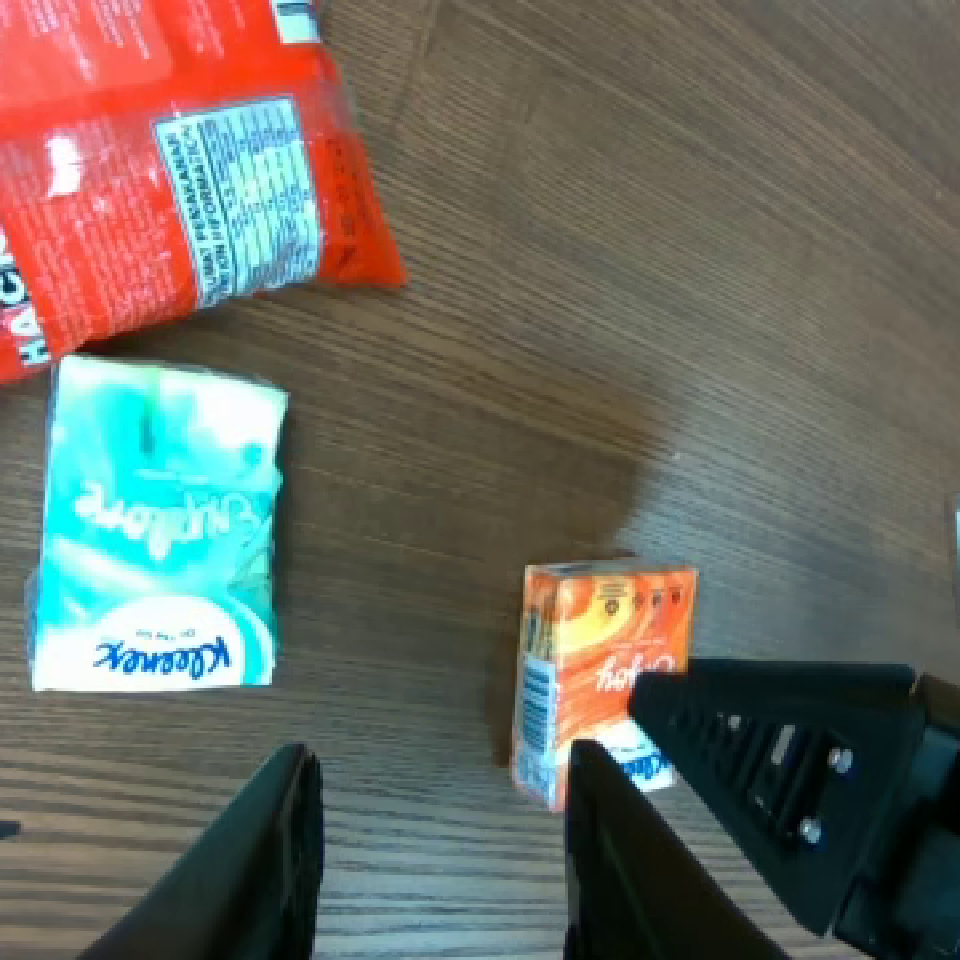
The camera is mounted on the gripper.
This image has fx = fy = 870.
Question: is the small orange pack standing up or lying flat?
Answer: Standing upright

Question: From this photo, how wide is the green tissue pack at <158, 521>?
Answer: about 5.0 cm

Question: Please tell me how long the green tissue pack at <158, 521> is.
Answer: about 7.2 cm

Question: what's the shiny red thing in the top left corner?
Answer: It's a plastic packet with a printed nutrition information panel on it.

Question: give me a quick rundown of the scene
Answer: A dark brown wood-grain surface holds a few packaged items, seen from above. A red packet is at the top left with a teal Kleenex pack below it, and a smaller orange Kleenex pack is right of centre. Black gripper parts come in from the bottom and the right, close to the orange pack.

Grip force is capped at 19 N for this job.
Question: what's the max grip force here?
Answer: 19 N

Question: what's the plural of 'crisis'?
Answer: Crises

